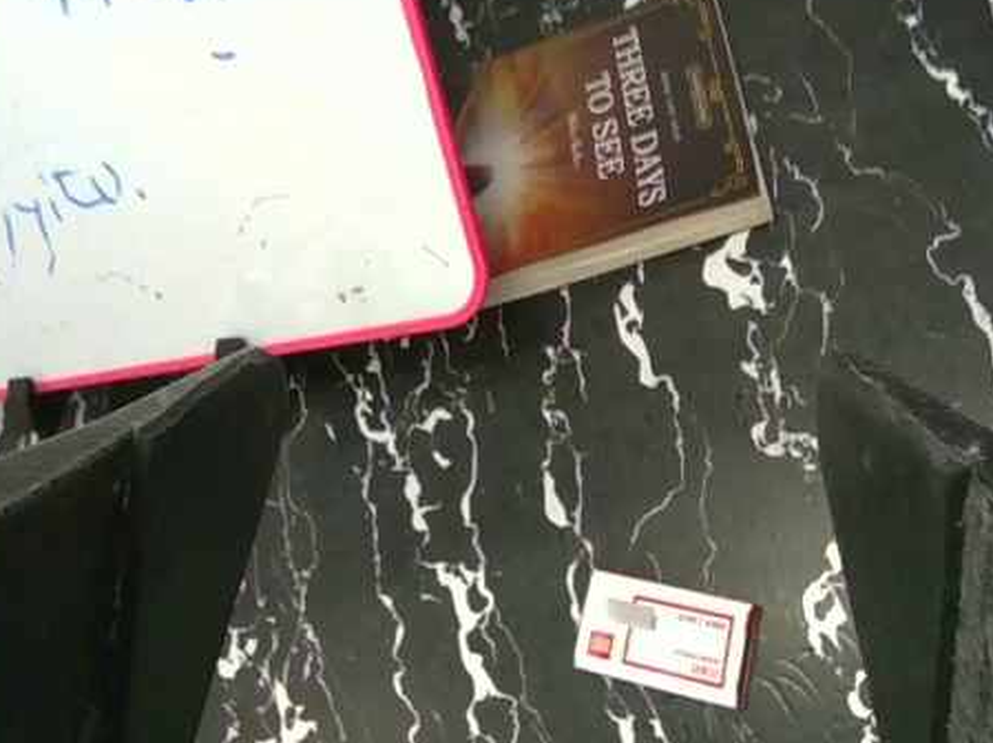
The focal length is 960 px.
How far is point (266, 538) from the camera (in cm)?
48.0
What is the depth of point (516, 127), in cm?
50.7
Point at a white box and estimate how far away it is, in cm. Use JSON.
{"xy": [664, 637], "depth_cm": 37.8}
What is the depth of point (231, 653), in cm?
46.3
